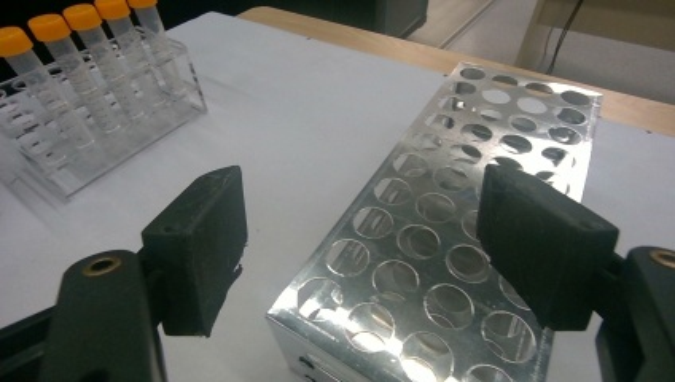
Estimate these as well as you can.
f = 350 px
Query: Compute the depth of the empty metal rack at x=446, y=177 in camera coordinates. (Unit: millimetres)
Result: 188 millimetres or so.
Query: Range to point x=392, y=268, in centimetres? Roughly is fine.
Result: Roughly 15 centimetres from the viewpoint.
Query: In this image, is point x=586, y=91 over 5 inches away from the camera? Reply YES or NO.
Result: YES
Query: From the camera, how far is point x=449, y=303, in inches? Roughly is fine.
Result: It's roughly 5 inches from the lens.
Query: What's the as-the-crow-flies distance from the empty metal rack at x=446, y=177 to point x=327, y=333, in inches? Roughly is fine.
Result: I get 4 inches.
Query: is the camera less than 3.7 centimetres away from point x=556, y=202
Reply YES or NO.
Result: NO
